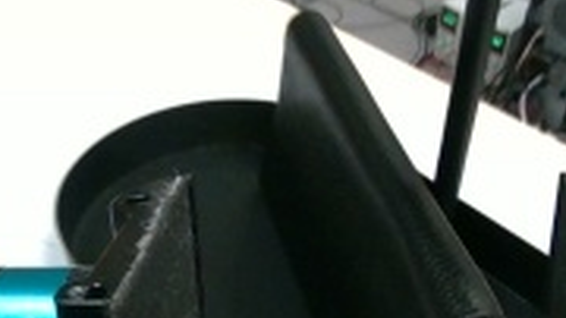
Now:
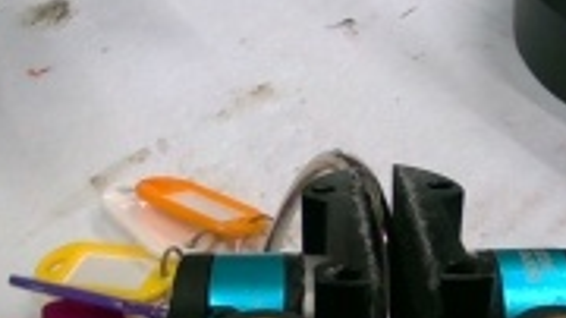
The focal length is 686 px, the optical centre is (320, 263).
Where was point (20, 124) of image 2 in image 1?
out of view
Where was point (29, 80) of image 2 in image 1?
out of view
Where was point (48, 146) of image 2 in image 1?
out of view
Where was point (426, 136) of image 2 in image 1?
out of view
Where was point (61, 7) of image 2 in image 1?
out of view
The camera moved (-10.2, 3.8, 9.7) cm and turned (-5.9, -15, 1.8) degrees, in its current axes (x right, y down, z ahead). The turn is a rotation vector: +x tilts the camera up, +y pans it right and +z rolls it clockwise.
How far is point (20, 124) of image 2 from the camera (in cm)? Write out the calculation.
Match in image 1: out of view, so can't triangulate
Estimated depth ≈ 27.4 cm
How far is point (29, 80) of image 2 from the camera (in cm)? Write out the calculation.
Match in image 1: out of view, so can't triangulate
Estimated depth ≈ 29.5 cm
